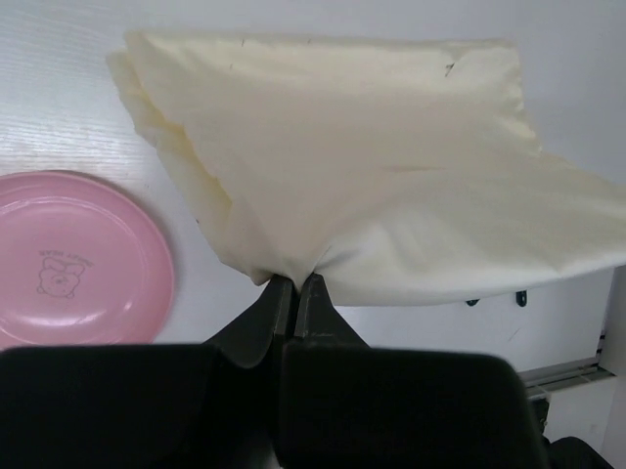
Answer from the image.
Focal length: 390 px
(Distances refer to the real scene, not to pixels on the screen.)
The distance from the point at column 438, row 395 to the point at column 271, row 23 is 41.5 centimetres.
In this image, the depth of the point at column 500, row 136 is roughly 47.7 centimetres.
The z-distance from the camera to the point at column 422, row 124 is 42.9 centimetres.
The straight-line distance between the point at column 67, row 300 and the point at column 422, row 124 is 40.7 centimetres.
